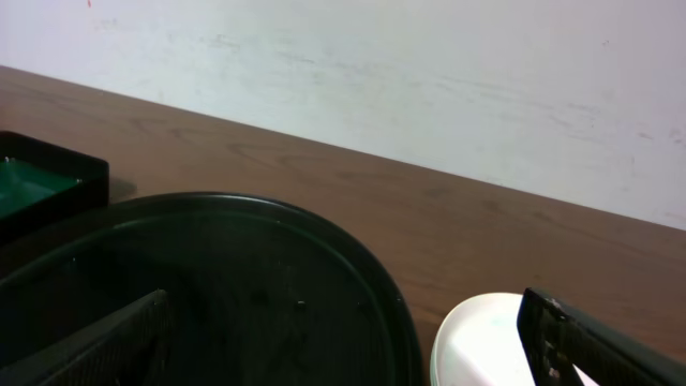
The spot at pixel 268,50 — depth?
about 605 millimetres
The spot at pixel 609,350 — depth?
about 64 millimetres
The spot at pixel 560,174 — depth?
about 561 millimetres
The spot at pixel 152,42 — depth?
about 662 millimetres
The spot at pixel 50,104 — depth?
about 687 millimetres
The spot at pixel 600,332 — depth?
about 68 millimetres
